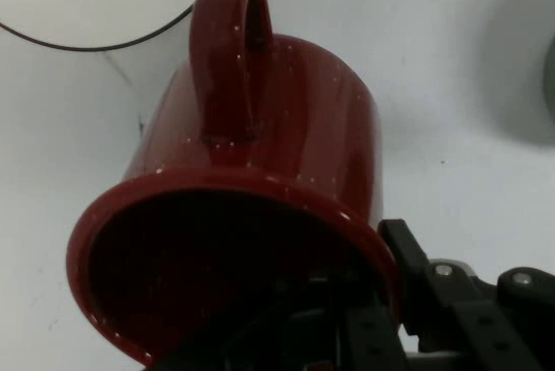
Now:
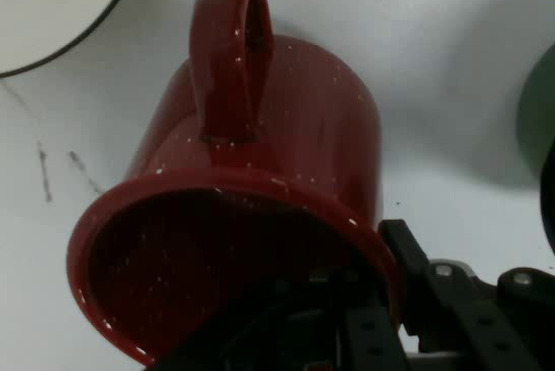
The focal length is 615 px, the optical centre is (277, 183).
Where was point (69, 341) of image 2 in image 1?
hidden
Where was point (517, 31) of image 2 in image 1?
[535, 10]
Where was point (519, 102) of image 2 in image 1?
[541, 72]
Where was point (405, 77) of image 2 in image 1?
[441, 53]
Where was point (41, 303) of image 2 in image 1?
hidden
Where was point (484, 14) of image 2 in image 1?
out of view
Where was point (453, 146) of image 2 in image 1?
[485, 113]
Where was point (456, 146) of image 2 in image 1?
[488, 113]
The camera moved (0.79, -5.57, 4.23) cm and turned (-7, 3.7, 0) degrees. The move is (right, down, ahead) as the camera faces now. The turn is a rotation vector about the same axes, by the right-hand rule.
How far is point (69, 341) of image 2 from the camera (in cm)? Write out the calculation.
Match in image 1: hidden, so can't triangulate
Estimated depth: about 33.2 cm
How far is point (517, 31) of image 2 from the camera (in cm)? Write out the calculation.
Match in image 1: (535, 10)
Lens distortion: small
With the camera's turn undone = (535, 10) rotated by (7, -3.7, 0) degrees = (499, -69)
Parallax in y = -69 - 31 = -100 px
Pixels from centre = -69 - 183 = -252 px
Depth = (focal length * move down - pixels from centre * move ahead) / parallax = (615 * (-5.57) - (-252) * 4.23) / (-100) = (-3425.55 - (-1065.96)) / (-100) = -2359.59 / (-100) = 23.6 cm
